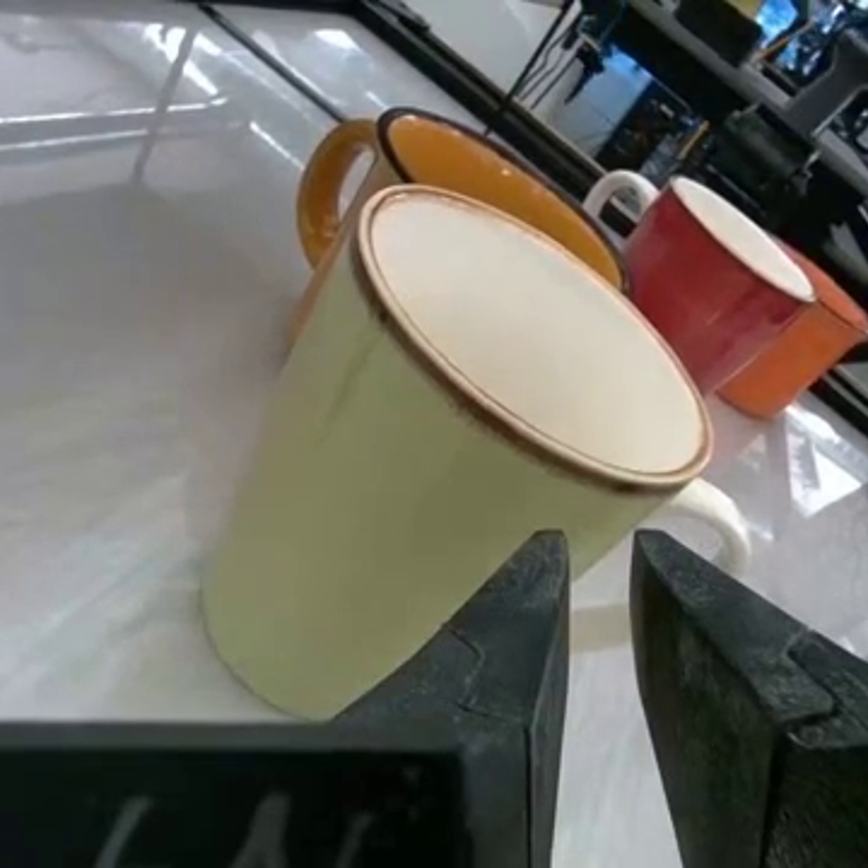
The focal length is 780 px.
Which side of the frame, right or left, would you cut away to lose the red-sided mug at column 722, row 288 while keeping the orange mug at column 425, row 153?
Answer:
right
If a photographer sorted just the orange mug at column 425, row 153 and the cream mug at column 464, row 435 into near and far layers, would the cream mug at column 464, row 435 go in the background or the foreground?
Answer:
the foreground
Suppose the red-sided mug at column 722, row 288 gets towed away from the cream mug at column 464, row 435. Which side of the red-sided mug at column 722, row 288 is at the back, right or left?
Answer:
left
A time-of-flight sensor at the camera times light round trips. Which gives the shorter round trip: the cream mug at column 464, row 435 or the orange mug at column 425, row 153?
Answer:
the cream mug
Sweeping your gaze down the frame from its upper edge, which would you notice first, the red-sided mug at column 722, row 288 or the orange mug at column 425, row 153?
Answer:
the orange mug
